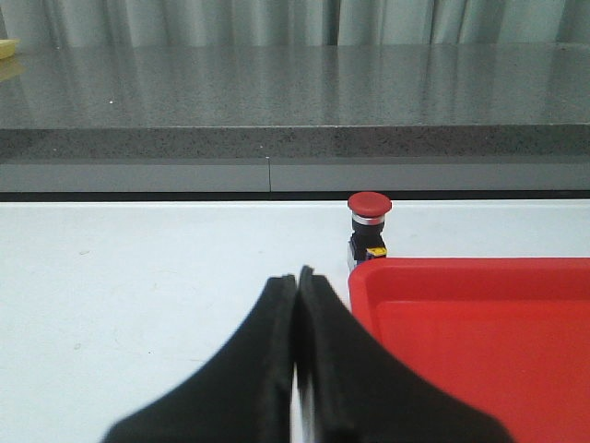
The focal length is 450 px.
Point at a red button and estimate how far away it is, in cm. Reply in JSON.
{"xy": [365, 203], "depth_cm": 39.3}
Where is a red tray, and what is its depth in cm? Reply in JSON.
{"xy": [494, 329], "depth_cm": 35.6}
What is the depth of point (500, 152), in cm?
52.5
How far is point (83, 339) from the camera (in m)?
0.36
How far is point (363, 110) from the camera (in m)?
0.57
